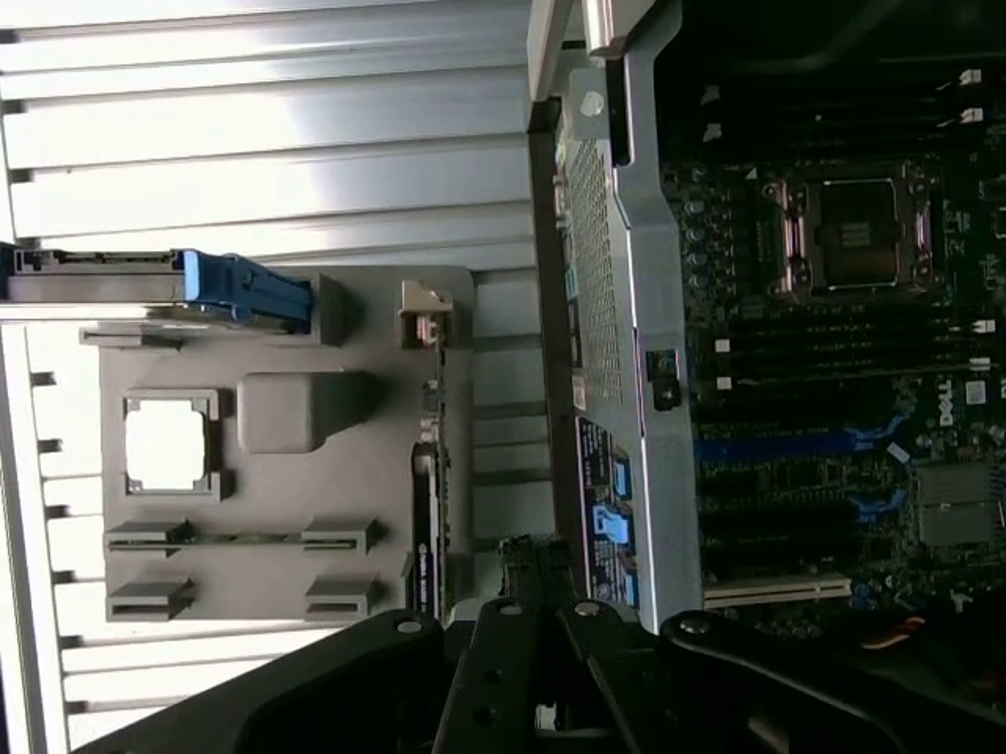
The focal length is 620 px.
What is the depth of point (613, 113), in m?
0.213
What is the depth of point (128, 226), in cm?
36.4
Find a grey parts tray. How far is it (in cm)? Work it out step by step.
Position in the image: (294, 530)
Opposite edges: (102, 444), (470, 444)
Span in the image = 470 - 102 = 368 px
True span ≈ 21.6 cm
Distance from the camera = focal length × true span / span in the image = 620 × 21.6 / 368 = 36.4 cm
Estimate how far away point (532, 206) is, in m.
0.361
